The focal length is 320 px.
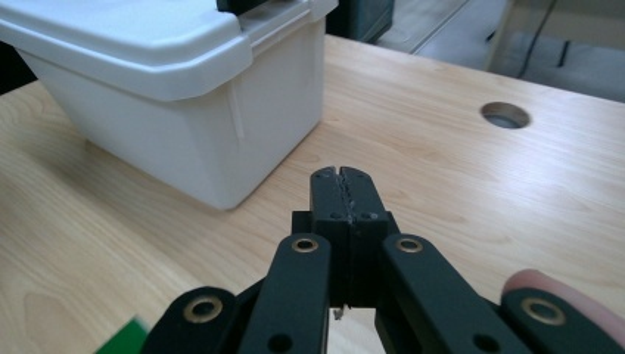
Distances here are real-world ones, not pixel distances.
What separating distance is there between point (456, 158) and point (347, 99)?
13.9 cm

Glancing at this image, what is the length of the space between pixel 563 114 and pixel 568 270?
0.642 feet

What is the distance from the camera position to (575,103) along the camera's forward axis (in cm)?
34.4

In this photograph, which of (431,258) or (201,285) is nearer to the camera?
(431,258)

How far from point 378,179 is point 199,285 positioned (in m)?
0.167

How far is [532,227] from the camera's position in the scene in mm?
240

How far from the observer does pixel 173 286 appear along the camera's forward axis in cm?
22.4

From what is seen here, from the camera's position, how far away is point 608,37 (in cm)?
103.8

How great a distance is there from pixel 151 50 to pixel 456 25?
218.9 centimetres

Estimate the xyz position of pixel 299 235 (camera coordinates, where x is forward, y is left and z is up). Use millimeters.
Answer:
(76, 3, -14)

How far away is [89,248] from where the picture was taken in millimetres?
249

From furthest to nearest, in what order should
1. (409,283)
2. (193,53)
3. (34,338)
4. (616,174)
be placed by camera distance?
(616,174) → (34,338) → (193,53) → (409,283)

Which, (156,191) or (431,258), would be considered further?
(156,191)

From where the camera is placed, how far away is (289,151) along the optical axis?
305 millimetres

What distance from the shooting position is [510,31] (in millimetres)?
1242

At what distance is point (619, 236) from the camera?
232 mm

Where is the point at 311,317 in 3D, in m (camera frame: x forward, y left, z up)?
(0.053, 0.000, -0.023)

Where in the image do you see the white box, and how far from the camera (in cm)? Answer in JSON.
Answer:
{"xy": [170, 89], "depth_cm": 16.9}
